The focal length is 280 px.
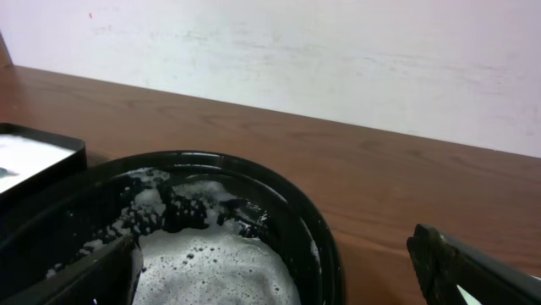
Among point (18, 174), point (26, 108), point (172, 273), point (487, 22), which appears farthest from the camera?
point (26, 108)

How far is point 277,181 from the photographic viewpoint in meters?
0.383

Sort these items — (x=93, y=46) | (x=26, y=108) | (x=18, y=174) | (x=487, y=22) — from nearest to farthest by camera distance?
(x=18, y=174), (x=487, y=22), (x=26, y=108), (x=93, y=46)

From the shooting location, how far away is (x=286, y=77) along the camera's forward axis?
59.8 centimetres

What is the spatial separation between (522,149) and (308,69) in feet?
1.470

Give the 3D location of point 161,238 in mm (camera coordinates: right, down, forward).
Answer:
(-119, 97, 304)

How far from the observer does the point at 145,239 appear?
0.303 meters

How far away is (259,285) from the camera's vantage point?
264 millimetres

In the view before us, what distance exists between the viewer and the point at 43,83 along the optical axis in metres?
0.702

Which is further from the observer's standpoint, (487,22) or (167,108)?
(167,108)

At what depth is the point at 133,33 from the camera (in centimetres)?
64.5

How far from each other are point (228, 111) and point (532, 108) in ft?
1.928

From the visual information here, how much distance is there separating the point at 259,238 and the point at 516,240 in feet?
1.052

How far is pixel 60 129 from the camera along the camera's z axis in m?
0.503

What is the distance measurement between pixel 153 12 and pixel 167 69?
0.416ft

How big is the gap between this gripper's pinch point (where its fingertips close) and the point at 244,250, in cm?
21.6

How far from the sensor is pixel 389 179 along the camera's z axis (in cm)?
43.5

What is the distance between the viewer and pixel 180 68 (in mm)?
656

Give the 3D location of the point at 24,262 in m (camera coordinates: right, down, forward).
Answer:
(-0.233, 0.106, 0.260)

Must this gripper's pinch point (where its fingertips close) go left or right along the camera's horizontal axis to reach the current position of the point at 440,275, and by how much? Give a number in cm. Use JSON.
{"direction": "right", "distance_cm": 5.1}

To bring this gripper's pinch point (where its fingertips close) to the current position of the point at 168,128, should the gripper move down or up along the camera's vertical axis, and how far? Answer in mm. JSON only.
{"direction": "up", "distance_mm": 80}

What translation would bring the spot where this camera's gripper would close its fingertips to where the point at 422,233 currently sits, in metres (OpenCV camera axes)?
(0.051, -0.008, -0.006)

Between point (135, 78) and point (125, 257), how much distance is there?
0.722 meters

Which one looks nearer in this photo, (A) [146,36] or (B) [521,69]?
(B) [521,69]

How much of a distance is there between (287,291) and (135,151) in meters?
0.338

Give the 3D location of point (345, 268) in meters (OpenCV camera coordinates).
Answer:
(0.081, 0.123, 0.287)
